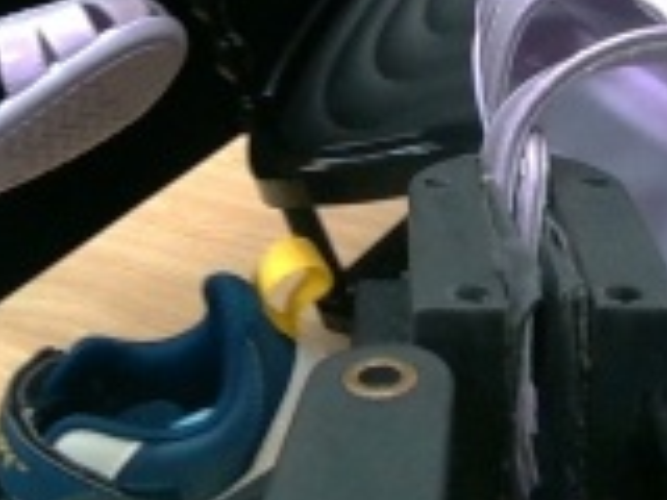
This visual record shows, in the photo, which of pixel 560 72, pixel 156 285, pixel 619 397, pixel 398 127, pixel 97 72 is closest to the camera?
pixel 619 397

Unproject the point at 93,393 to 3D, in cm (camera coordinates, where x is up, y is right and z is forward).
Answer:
(-5.1, -8.5, 34.2)

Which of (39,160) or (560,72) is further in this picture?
(39,160)

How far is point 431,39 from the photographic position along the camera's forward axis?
38.0cm

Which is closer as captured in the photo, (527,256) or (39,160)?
(527,256)

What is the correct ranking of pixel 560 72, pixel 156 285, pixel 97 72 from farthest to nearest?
1. pixel 156 285
2. pixel 97 72
3. pixel 560 72

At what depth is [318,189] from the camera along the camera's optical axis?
0.367 meters

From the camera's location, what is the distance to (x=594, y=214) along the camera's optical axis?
0.090 meters

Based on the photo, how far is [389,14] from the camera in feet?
1.342

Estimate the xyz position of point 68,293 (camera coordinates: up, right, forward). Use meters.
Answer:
(-0.026, -0.167, 0.605)

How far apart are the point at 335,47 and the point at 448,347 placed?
1.185 ft

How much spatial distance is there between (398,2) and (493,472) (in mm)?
357

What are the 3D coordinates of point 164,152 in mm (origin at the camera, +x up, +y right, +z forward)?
(144, -240, 1339)

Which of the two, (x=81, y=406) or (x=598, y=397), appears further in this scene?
(x=81, y=406)

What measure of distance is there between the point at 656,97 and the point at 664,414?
0.232ft

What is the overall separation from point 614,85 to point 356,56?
0.943 ft

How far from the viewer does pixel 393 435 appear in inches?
2.57

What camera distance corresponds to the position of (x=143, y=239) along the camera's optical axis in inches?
24.86

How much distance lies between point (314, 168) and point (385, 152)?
33mm

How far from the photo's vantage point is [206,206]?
636mm

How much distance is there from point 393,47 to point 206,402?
0.556 ft

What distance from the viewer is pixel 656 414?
0.075 metres

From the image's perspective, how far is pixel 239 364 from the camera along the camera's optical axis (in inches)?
12.05
